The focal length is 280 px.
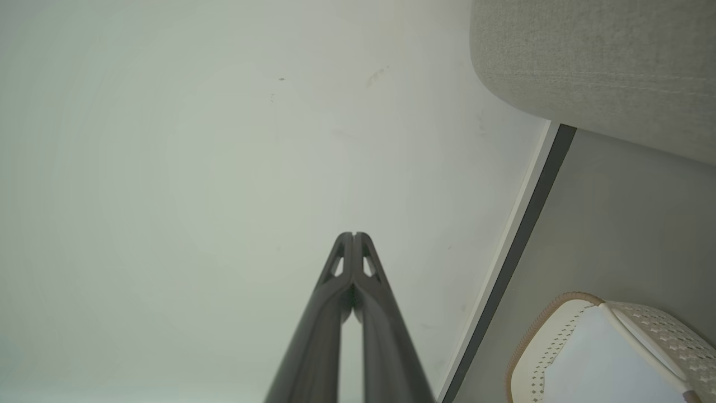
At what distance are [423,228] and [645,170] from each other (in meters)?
0.403

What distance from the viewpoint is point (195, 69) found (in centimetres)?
46.0

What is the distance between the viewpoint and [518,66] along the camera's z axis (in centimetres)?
26.0

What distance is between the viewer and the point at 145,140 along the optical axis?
506 mm

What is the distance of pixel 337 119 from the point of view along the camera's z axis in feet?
1.695

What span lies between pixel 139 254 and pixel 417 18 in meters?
0.755

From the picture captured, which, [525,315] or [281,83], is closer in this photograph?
[281,83]

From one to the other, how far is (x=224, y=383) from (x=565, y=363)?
0.931 m

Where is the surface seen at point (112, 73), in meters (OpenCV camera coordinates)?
(-0.416, -0.257, 0.449)

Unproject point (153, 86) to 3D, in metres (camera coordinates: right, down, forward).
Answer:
(-0.352, -0.239, 0.466)

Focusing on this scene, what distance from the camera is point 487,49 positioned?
11.91 inches

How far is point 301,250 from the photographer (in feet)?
2.132

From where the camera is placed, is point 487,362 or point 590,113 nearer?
point 590,113

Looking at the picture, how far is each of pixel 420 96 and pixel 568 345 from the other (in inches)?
20.52

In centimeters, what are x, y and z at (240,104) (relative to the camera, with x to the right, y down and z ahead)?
(-20.7, -21.4, 49.3)

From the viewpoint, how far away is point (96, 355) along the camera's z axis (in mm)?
761

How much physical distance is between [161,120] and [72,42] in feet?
0.570

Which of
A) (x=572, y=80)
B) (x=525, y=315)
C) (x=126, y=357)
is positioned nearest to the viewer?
(x=572, y=80)

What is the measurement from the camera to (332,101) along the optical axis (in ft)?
1.644

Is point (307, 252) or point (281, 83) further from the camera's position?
point (307, 252)

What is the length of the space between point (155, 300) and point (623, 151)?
106.4 centimetres

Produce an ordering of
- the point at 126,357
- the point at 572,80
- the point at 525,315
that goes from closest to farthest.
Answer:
the point at 572,80, the point at 525,315, the point at 126,357

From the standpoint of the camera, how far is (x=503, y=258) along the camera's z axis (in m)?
0.685
